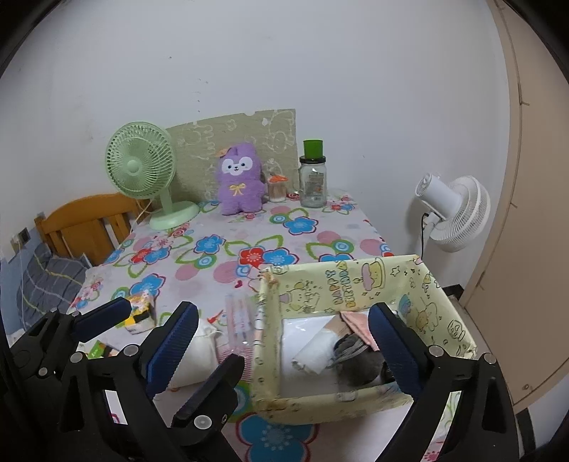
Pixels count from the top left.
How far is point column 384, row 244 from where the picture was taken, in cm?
43.7cm.
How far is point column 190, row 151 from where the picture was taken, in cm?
64.3cm.
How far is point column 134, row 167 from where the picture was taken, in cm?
43.0cm.
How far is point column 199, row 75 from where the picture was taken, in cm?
50.2cm.
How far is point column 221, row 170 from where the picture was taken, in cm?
60.1cm.
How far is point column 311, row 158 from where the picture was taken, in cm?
54.5cm.
